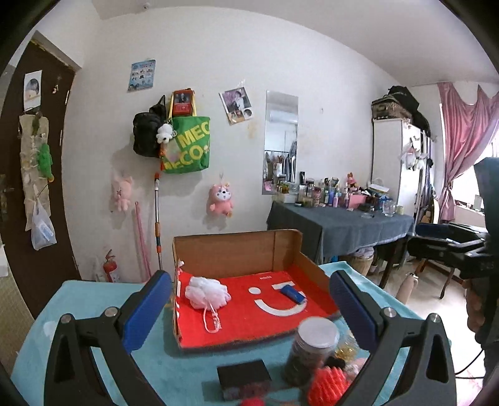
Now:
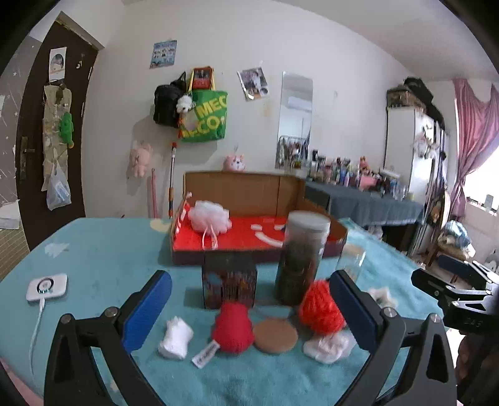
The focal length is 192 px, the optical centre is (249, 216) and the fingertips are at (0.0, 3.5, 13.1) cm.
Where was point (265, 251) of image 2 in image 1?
[270, 337]
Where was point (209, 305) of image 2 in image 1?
[228, 399]
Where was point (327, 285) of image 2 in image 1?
[331, 375]
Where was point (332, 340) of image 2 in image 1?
out of view
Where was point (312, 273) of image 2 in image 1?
[319, 367]
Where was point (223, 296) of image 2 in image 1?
[241, 395]
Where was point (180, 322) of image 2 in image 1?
out of view
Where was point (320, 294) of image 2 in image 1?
[326, 387]
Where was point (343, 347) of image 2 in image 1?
out of view
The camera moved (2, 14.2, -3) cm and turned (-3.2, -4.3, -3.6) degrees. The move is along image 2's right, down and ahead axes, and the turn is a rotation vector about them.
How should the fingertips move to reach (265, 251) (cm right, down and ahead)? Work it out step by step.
Match in image 1: (270, 337)
Lens distortion: too large to triangulate
Depth ≈ 33.5 cm
Right of the camera = (x - centre x) * depth / focal length = (265 - 249) * 33.5 / 192 = 2.8 cm
Down from the camera = (y - centre y) * depth / focal length = (251 - 216) * 33.5 / 192 = 6.1 cm
From the fingertips = (right, down, depth) - fingertips = (2.8, 6.1, 33.5) - (0.0, 3.5, 13.1) = (2.8, 2.6, 20.4) cm
Would closing now pinch that exact spot? no
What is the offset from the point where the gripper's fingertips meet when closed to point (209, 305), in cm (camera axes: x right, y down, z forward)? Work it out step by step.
Match in image 1: (228, 399)
Lens distortion: too large to triangulate
Depth ≈ 22.8 cm
Right of the camera ≈ -5.4 cm
Down from the camera ≈ 11.7 cm
From the fingertips = (right, down, depth) - fingertips = (-5.4, 11.7, 22.8) - (0.0, 3.5, 13.1) = (-5.4, 8.2, 9.7) cm
Would closing now pinch that exact spot? no
